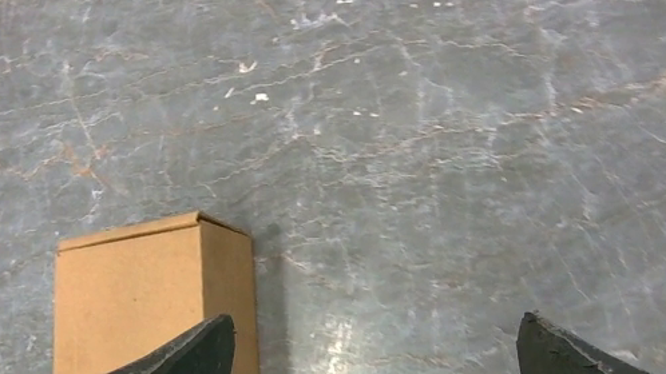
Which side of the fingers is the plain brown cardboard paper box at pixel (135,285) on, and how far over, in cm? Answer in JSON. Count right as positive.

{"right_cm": -12.1}

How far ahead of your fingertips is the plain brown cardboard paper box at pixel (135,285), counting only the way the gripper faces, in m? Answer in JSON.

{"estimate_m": 0.080}

